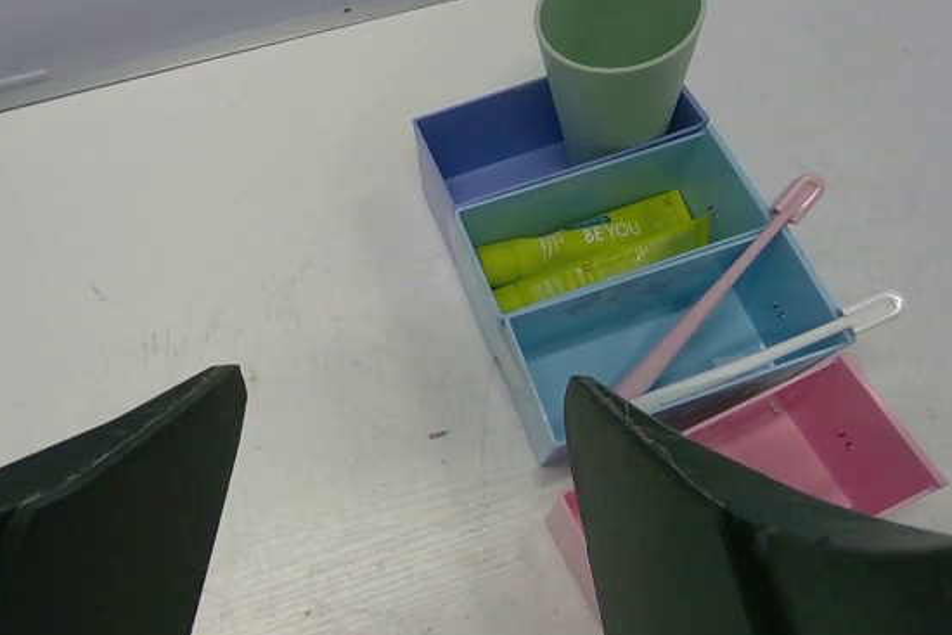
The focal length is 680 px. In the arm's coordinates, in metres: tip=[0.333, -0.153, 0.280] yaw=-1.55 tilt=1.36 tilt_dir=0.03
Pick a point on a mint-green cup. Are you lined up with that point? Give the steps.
Mint-green cup: at (618, 42)
Spot straight below the gripper: (437, 553)
Gap right in the image ≈ 0.113 m
Gap up in the image ≈ 0.281 m
Image right, in the arm's axes = (cos(yaw), sin(yaw)) = (cos(-1.55), sin(-1.55)) = (0.021, -1.000)
Image up, in the arm's axes = (-sin(yaw), cos(yaw)) = (1.000, 0.021)
Move = gap right × image right + gap up × image up = 0.113 × (0.021, -1.000) + 0.281 × (1.000, 0.021) = (0.283, -0.107) m
Target = tip + move = (0.333, -0.153) + (0.283, -0.107) = (0.616, -0.260) m
Distance to move = √(0.283² + (-0.107)²) = 0.303 m
Lined up (within 0.02 m)? 0.303 ≥ 0.02, so no
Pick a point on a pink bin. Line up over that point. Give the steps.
Pink bin: at (809, 440)
Spot straight below the gripper: (437, 553)
Gap right in the image ≈ 0.217 m
Gap up in the image ≈ 0.061 m
Image right, in the arm's axes = (cos(yaw), sin(yaw)) = (cos(-1.55), sin(-1.55)) = (0.021, -1.000)
Image up, in the arm's axes = (-sin(yaw), cos(yaw)) = (1.000, 0.021)
Move = gap right × image right + gap up × image up = 0.217 × (0.021, -1.000) + 0.061 × (1.000, 0.021) = (0.066, -0.216) m
Target = tip + move = (0.333, -0.153) + (0.066, -0.216) = (0.399, -0.369) m
Distance to move = √(0.066² + (-0.216)²) = 0.226 m
Lined up to begin with (within 0.02 m)? 0.226 ≥ 0.02, so no
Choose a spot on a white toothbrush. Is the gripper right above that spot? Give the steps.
White toothbrush: at (774, 350)
Spot straight below the gripper: (437, 553)
Gap right in the image ≈ 0.180 m
Gap up in the image ≈ 0.092 m
Image right, in the arm's axes = (cos(yaw), sin(yaw)) = (cos(-1.55), sin(-1.55)) = (0.021, -1.000)
Image up, in the arm's axes = (-sin(yaw), cos(yaw)) = (1.000, 0.021)
Move = gap right × image right + gap up × image up = 0.180 × (0.021, -1.000) + 0.092 × (1.000, 0.021) = (0.096, -0.178) m
Target = tip + move = (0.333, -0.153) + (0.096, -0.178) = (0.429, -0.331) m
Distance to move = √(0.096² + (-0.178)²) = 0.202 m
Lined up (within 0.02 m)? 0.202 ≥ 0.02, so no
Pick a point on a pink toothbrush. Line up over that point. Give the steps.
Pink toothbrush: at (722, 288)
Spot straight below the gripper: (437, 553)
Gap right in the image ≈ 0.161 m
Gap up in the image ≈ 0.132 m
Image right, in the arm's axes = (cos(yaw), sin(yaw)) = (cos(-1.55), sin(-1.55)) = (0.021, -1.000)
Image up, in the arm's axes = (-sin(yaw), cos(yaw)) = (1.000, 0.021)
Move = gap right × image right + gap up × image up = 0.161 × (0.021, -1.000) + 0.132 × (1.000, 0.021) = (0.135, -0.158) m
Target = tip + move = (0.333, -0.153) + (0.135, -0.158) = (0.468, -0.311) m
Distance to move = √(0.135² + (-0.158)²) = 0.208 m
Lined up to begin with (within 0.02 m)? 0.208 ≥ 0.02, so no
